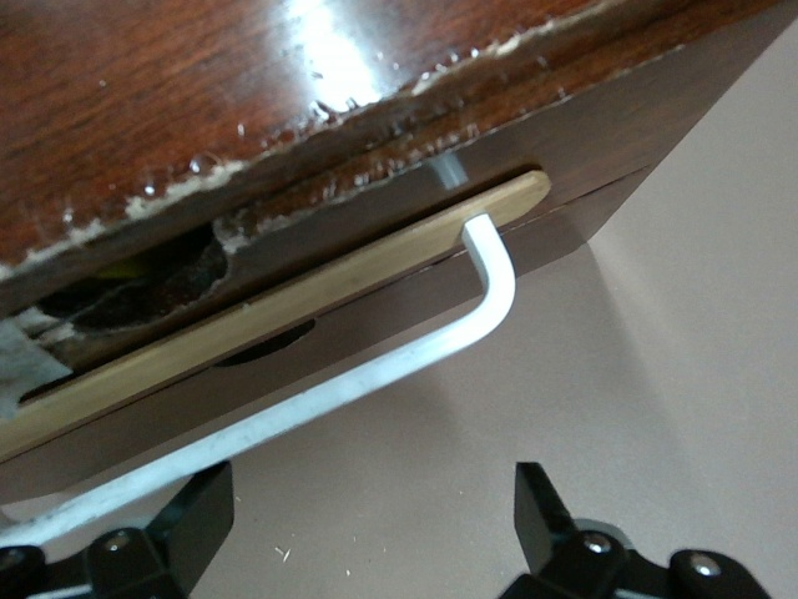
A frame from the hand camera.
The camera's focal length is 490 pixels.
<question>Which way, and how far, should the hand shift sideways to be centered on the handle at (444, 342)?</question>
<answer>right by 0.021 m</answer>
